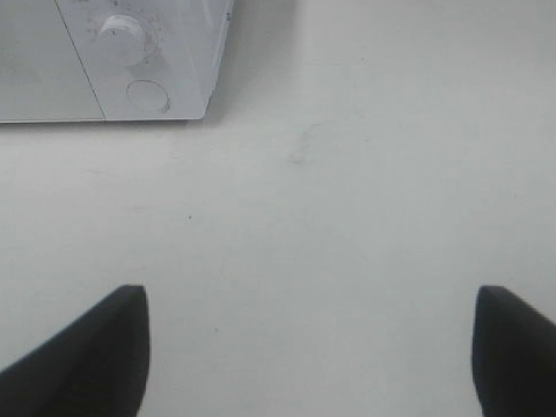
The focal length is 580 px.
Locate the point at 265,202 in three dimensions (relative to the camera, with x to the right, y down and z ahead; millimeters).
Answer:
(-10, -5, 485)

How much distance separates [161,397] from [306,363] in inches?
3.75

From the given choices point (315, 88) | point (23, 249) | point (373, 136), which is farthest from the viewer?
point (315, 88)

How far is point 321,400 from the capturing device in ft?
1.228

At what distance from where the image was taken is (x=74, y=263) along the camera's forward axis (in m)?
0.463

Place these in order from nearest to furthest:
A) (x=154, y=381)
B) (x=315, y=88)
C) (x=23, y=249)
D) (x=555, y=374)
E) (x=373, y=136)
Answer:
1. (x=555, y=374)
2. (x=154, y=381)
3. (x=23, y=249)
4. (x=373, y=136)
5. (x=315, y=88)

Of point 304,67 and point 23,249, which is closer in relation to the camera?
point 23,249

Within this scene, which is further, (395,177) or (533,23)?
(533,23)

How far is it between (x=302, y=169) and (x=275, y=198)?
40 millimetres

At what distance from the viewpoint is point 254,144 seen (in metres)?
0.531

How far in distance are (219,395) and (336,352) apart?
0.081 metres

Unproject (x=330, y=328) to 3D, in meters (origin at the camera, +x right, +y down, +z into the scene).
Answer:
(0.037, 0.083, 0.405)

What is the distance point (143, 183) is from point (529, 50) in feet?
1.358

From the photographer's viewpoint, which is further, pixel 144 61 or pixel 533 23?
pixel 533 23

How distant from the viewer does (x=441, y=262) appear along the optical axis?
431 mm

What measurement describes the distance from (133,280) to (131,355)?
0.348 meters

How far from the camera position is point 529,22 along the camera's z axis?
621 millimetres

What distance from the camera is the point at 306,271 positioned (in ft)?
1.434

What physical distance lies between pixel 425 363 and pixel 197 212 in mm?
216

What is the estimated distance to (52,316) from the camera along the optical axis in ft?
1.425

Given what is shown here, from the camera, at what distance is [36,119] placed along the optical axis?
54.8 centimetres

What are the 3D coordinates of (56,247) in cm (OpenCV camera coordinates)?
(-17.5, 3.0, 47.5)

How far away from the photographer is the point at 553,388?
88 mm
